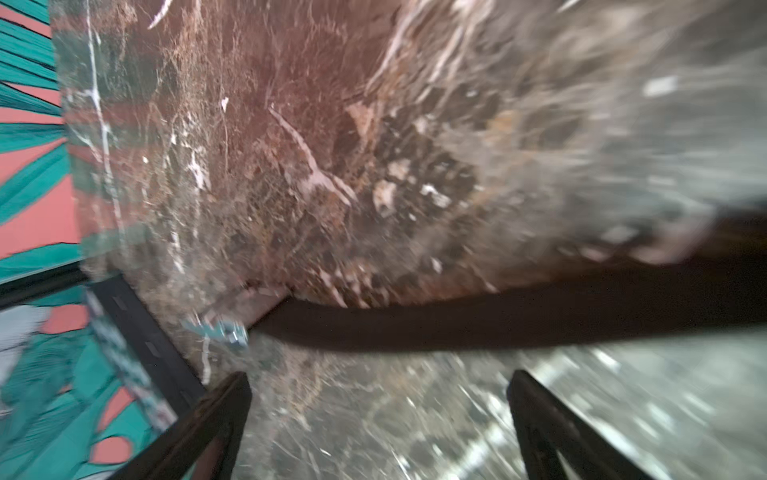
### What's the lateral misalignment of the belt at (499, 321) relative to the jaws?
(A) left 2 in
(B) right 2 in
(B) right 2 in

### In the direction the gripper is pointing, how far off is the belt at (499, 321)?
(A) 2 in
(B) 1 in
(B) 1 in

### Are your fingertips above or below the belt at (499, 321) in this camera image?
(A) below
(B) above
(A) below

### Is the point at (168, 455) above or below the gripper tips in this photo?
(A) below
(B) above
(A) below

